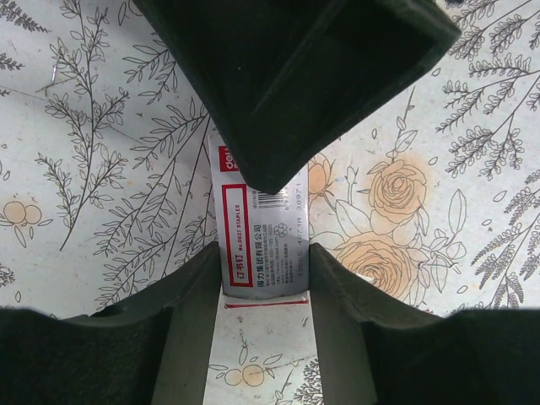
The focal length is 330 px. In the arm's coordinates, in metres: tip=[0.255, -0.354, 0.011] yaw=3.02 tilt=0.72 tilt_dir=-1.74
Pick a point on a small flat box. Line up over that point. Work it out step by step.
Small flat box: pixel (257, 245)
Spot straight below the gripper: (263, 247)
Offset right in the image ~ -0.003 m
Offset up in the image ~ 0.006 m
Image right, in the arm's axes = (cos(yaw), sin(yaw)) = (cos(3.02), sin(3.02)) = (-0.993, 0.121)
Image up, in the arm's axes = (-sin(yaw), cos(yaw)) = (-0.121, -0.993)
Move = offset right * image right + offset up * image up = -0.003 * (-0.993, 0.121) + 0.006 * (-0.121, -0.993) = (0.002, -0.006) m
New position = tip + move = (0.255, -0.354) + (0.002, -0.006) = (0.257, -0.360) m
Distance to move = sqrt(0.002**2 + (-0.006)**2) = 0.006 m
Already lined up (within 0.02 m)? 0.006 < 0.02, so yes
